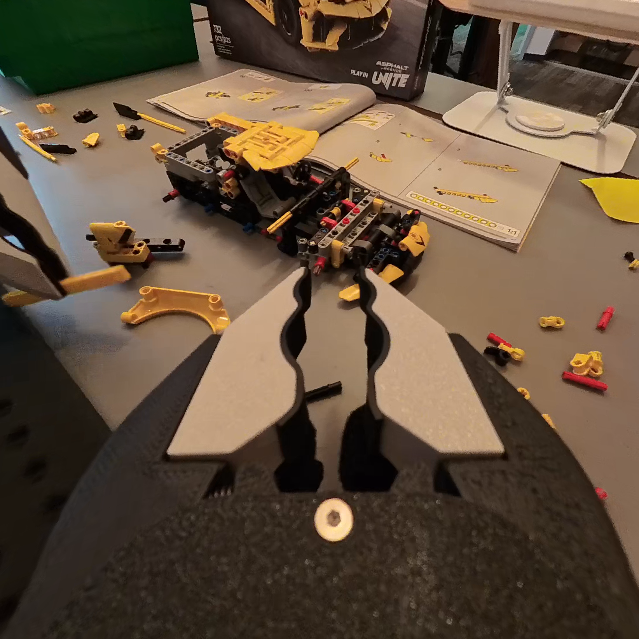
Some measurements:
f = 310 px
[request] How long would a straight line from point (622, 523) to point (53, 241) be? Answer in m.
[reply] 0.340 metres
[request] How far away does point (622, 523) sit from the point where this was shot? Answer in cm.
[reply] 14.7 centimetres
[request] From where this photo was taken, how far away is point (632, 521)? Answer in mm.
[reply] 147 millimetres
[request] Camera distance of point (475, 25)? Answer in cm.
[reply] 112.3 centimetres
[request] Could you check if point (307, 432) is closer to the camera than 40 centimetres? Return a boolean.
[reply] True
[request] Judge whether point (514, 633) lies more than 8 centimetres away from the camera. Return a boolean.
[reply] False
